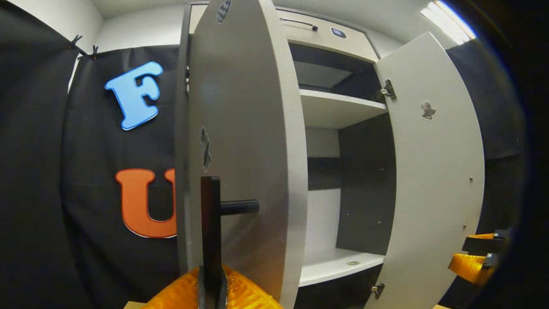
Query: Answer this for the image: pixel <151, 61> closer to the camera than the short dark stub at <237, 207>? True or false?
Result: False.
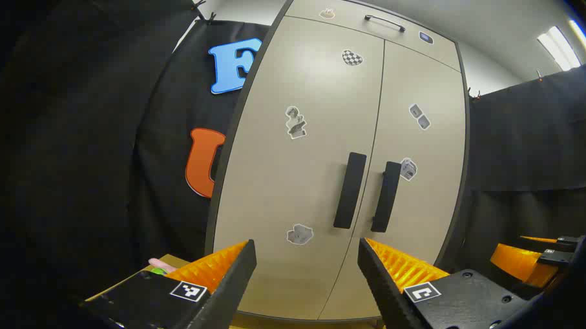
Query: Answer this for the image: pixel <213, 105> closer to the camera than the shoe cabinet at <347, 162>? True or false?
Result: False.
